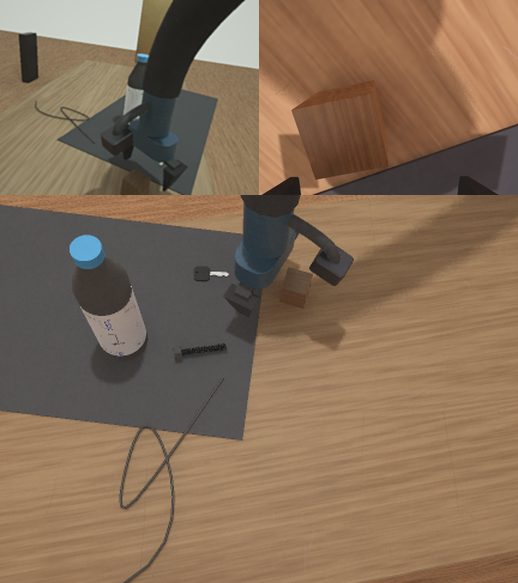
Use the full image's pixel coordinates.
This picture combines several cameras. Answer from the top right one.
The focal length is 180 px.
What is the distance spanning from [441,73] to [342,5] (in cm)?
6.6

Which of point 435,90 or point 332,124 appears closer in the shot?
point 332,124

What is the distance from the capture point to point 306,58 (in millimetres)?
100

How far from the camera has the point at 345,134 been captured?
0.076m

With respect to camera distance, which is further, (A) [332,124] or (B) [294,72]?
(B) [294,72]

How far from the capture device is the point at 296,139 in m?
0.112

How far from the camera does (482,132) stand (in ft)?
0.384

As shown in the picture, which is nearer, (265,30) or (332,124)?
(332,124)

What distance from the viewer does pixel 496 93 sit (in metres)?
0.111

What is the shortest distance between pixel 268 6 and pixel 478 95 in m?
0.126

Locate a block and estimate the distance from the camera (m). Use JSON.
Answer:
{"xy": [343, 130], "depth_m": 0.076}

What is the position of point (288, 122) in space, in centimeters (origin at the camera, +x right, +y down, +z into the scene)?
(-6.2, 1.5, 10.9)

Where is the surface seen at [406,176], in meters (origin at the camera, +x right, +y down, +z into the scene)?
(0.011, 0.052, 0.120)

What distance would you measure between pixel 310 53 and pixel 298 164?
0.072m

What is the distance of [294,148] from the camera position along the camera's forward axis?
0.373 feet

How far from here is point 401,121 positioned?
11.3cm

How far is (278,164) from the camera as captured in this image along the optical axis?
116 millimetres

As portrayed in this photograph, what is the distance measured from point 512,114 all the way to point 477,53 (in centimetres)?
4.5
